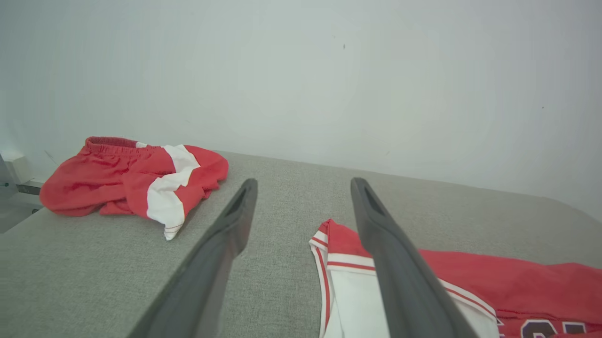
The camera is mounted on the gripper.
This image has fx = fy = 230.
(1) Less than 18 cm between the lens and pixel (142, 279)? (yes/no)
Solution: no
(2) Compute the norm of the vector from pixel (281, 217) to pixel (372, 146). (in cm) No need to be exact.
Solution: about 44 cm
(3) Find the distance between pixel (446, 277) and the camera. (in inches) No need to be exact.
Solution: about 9 in
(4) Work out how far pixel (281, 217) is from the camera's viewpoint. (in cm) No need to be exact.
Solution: about 31 cm
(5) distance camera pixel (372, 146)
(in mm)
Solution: about 656 mm
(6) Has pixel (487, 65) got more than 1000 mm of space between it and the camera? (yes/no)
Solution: no
